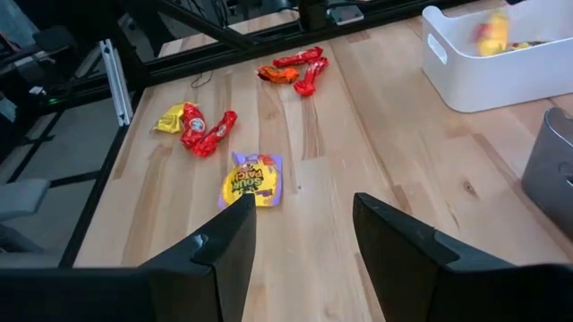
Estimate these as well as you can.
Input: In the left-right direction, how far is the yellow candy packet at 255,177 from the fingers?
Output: left: 4.5 cm
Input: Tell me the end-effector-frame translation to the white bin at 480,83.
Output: right: 20.2 cm, up: 2.2 cm, forward: 22.8 cm
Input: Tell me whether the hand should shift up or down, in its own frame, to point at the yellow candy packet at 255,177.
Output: down
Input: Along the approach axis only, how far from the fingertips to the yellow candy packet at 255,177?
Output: 21.9 cm
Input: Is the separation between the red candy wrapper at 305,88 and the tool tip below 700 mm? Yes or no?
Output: yes
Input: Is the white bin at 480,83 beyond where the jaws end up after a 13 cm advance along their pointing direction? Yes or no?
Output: yes
